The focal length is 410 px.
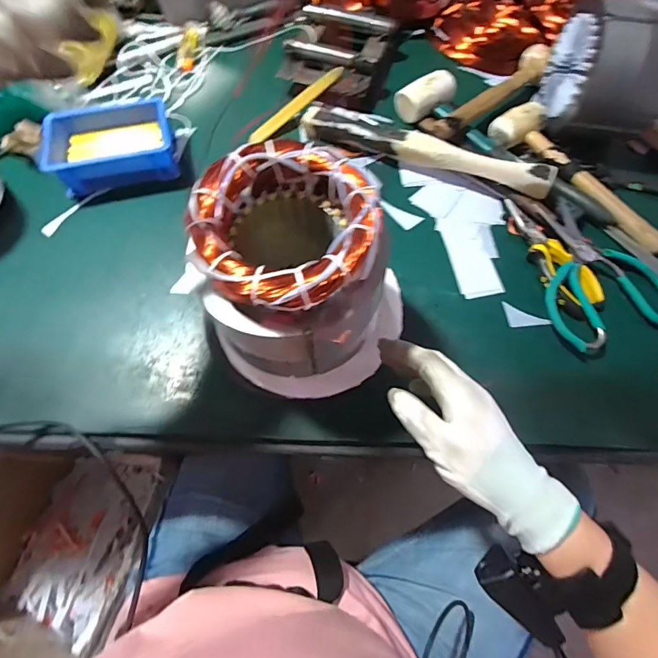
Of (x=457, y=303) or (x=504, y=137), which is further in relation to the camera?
(x=504, y=137)

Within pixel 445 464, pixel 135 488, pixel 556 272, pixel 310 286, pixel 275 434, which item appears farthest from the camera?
pixel 135 488

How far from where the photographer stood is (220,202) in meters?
0.294

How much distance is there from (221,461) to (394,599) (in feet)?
0.891

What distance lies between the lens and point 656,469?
1.136 m

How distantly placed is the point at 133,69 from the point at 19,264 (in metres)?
0.342

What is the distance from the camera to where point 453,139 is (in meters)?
0.528

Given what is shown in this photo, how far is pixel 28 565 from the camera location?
3.032ft

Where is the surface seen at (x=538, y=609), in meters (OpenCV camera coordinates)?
(0.154, 0.205, 0.319)

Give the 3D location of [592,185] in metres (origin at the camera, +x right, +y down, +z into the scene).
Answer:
(0.326, -0.180, 0.494)

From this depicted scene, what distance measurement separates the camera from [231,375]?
16.78 inches

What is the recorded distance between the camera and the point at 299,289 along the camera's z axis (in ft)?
0.860

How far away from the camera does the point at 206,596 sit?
1.198 ft

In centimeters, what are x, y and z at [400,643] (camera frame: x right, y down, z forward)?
(7.1, 30.8, 43.4)

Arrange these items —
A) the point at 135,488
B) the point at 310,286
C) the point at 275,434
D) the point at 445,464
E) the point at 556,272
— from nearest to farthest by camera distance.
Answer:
the point at 310,286 < the point at 445,464 < the point at 275,434 < the point at 556,272 < the point at 135,488

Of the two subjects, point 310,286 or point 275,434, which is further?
point 275,434

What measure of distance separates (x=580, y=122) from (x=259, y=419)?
20.21 inches

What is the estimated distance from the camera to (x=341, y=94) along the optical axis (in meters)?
0.572

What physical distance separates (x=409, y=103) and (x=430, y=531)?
0.590 meters

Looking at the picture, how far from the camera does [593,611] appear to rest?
0.953 feet

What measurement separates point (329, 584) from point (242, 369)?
0.227 m

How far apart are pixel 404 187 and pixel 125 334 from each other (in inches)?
14.91

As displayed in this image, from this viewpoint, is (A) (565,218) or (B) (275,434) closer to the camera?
(B) (275,434)
